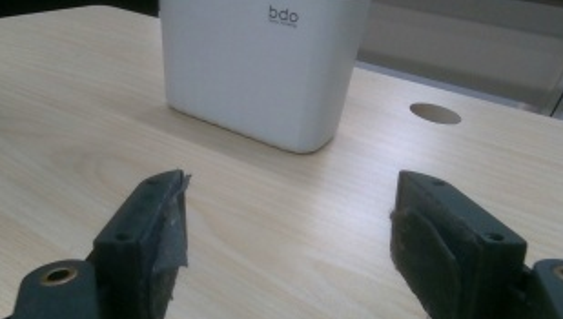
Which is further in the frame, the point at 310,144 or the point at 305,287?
the point at 310,144

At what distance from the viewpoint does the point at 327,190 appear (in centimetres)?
26.0

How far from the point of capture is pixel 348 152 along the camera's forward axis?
0.308m

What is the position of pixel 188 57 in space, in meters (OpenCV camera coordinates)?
(-0.070, -0.076, 0.295)

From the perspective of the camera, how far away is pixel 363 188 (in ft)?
0.877

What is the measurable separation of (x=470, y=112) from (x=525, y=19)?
115.4 cm

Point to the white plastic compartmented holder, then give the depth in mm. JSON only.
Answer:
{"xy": [261, 50], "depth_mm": 263}

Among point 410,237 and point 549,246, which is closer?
point 410,237

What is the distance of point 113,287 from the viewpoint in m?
0.066

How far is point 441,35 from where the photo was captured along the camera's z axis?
4.793 feet

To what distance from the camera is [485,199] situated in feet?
0.906

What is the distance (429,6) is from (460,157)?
1.287 m

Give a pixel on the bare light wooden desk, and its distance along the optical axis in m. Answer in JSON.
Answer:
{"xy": [6, 117], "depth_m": 0.283}

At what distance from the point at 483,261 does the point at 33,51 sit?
18.36 inches

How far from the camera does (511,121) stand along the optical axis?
16.19 inches

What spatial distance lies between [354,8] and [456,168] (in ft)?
0.476

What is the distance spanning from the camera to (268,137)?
0.960ft

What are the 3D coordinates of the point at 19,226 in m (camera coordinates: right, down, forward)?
(-0.135, 0.035, 0.193)

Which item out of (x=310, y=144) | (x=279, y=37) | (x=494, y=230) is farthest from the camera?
(x=310, y=144)
